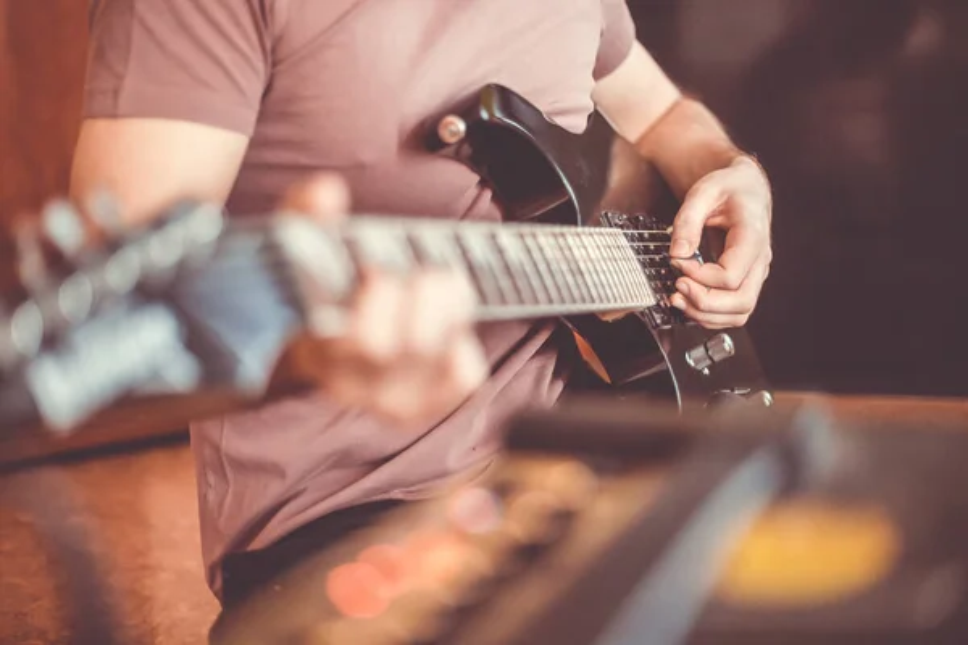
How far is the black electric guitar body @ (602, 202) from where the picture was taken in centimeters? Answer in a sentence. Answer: Relative to the camera, the black electric guitar body @ (602, 202) sits at a depth of 109.4cm.
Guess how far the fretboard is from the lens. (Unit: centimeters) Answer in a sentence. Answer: Along the camera's viewing axis, the fretboard is 86.1cm out.
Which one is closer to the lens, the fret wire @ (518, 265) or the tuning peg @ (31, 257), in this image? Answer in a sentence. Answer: The fret wire @ (518, 265) and the tuning peg @ (31, 257) differ in depth, and the closer of them is the tuning peg.
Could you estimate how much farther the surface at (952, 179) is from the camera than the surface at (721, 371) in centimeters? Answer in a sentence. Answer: The depth of the surface at (952, 179) exceeds that of the surface at (721, 371) by 38.4cm.
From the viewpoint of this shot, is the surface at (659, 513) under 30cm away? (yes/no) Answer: No.
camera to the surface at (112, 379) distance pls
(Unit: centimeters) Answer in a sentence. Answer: In this image, the depth of the surface at (112, 379) is roughly 68.2cm.
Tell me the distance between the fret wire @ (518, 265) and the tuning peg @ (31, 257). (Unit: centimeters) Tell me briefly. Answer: Straight-line distance, the fret wire @ (518, 265) to the tuning peg @ (31, 257): 29.5cm.
